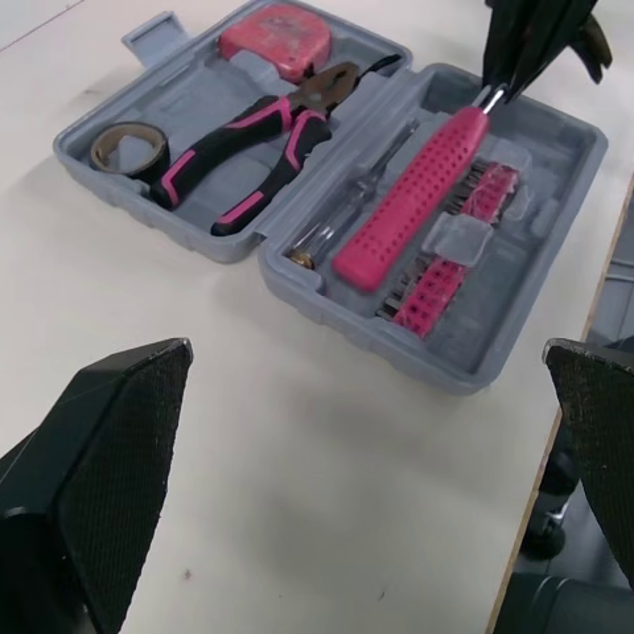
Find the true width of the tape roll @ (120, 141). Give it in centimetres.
~4.1 centimetres
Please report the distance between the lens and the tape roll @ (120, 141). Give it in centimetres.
~28.4 centimetres
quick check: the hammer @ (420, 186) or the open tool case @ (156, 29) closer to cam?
The hammer
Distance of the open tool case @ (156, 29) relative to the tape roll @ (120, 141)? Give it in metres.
~0.079 metres
